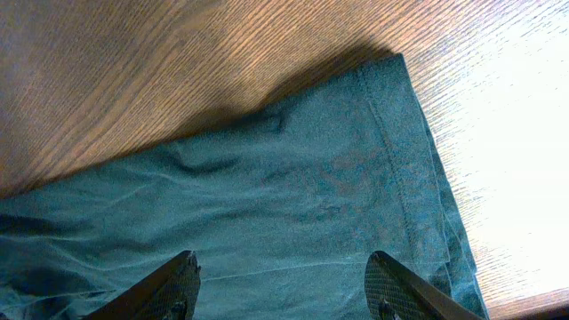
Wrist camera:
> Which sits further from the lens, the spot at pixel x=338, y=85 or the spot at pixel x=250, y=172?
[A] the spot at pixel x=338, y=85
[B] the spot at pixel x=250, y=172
[B]
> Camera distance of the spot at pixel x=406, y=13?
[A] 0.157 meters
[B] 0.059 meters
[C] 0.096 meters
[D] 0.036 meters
[A]
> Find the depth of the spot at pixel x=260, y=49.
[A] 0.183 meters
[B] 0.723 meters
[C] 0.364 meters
[A]
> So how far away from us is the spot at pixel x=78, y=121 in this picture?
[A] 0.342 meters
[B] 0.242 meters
[B]
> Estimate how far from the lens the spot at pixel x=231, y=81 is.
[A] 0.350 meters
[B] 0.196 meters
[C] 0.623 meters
[B]
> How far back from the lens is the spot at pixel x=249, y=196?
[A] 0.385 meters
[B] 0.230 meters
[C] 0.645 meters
[B]
